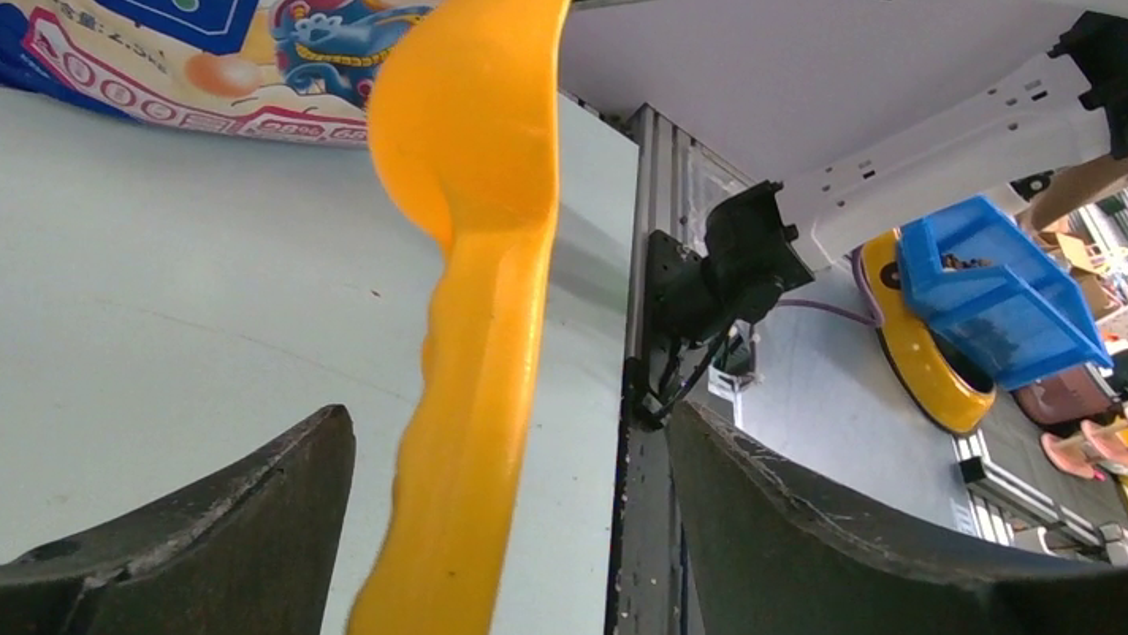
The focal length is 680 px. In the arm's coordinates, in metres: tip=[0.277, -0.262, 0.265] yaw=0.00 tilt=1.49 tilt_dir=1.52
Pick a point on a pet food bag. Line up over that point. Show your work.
Pet food bag: at (211, 40)
Going straight down, the gripper lands at: (242, 619)
Offset right in the picture: about -0.095 m
Offset up in the picture: about 0.244 m
Picture right, in the arm's axes = (cos(yaw), sin(yaw)) = (cos(0.00), sin(0.00)) = (1.000, 0.000)
Picture up, in the arm's axes = (-sin(yaw), cos(yaw)) = (0.000, 1.000)
Move = offset right * picture right + offset up * picture up = -0.095 * (1.000, 0.000) + 0.244 * (0.000, 1.000) = (-0.095, 0.244) m
New position = tip + move = (0.277, -0.262) + (-0.095, 0.244) = (0.182, -0.018) m
Distance to move = sqrt((-0.095)^2 + 0.244^2) = 0.262 m
Lined up before the move (within 0.02 m)? 0.262 >= 0.02, so no
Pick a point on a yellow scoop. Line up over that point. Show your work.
Yellow scoop: at (463, 111)
Going straight down, the gripper lands at: (242, 619)
Offset right in the picture: about -0.028 m (measured parallel to the ground, though from here the point appears right of the landing spot)
Offset up in the picture: about 0.053 m
Picture right, in the arm's axes = (cos(yaw), sin(yaw)) = (cos(0.00), sin(0.00)) = (1.000, 0.000)
Picture up, in the arm's axes = (-sin(yaw), cos(yaw)) = (0.000, 1.000)
Move = offset right * picture right + offset up * picture up = -0.028 * (1.000, 0.000) + 0.053 * (0.000, 1.000) = (-0.028, 0.053) m
New position = tip + move = (0.277, -0.262) + (-0.028, 0.053) = (0.249, -0.209) m
Distance to move = sqrt((-0.028)^2 + 0.053^2) = 0.060 m
Lined up before the move (within 0.02 m)? 0.060 >= 0.02, so no
